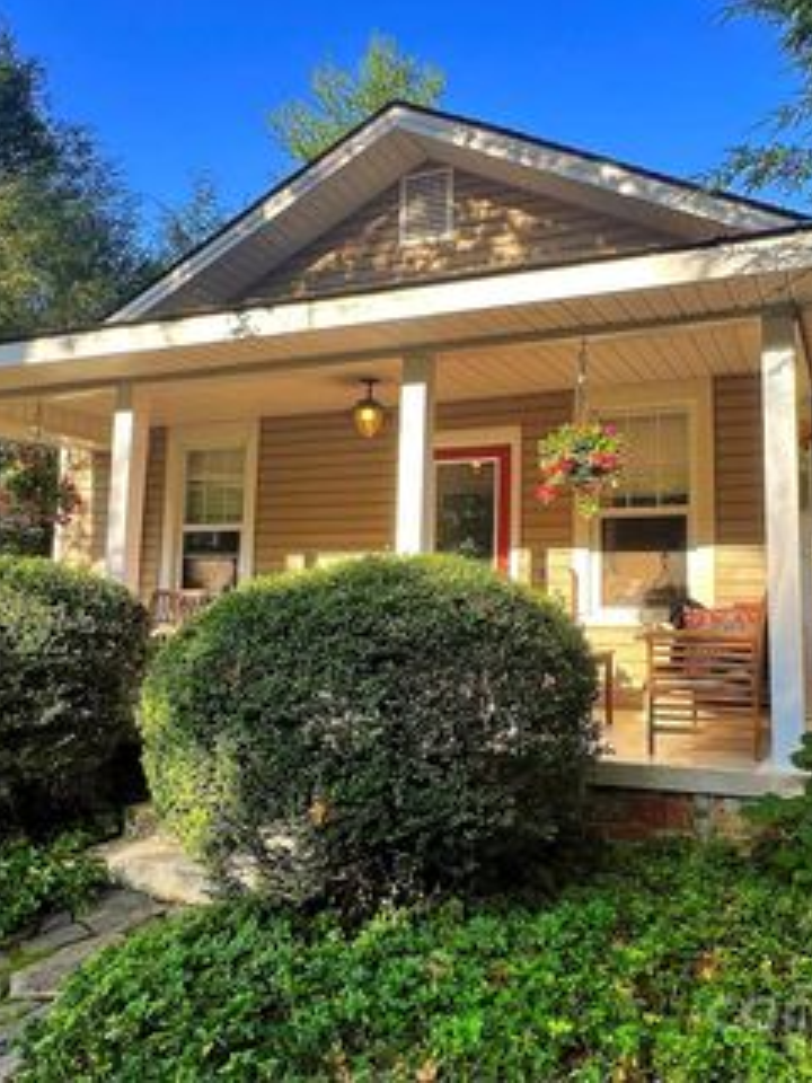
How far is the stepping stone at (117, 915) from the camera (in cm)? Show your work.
Opposite edges: (79, 919), (165, 904)
Physical size ~ 41.0 cm
Size in the image = sqrt((165 - 79)**2 + (919 - 904)**2) = 87 px
Focal length ~ 1000 px
Depth = focal length * physical size / size in the image = 1000 * 41.0 / 87 = 471.3 cm
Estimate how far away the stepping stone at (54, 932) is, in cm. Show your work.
Opposite edges: (24, 952), (79, 920)
Physical size ~ 28.7 cm
Size in the image = sqrt((79 - 24)**2 + (952 - 920)**2) = 64 px
Depth = focal length * physical size / size in the image = 1000 * 28.7 / 64 = 448.4 cm
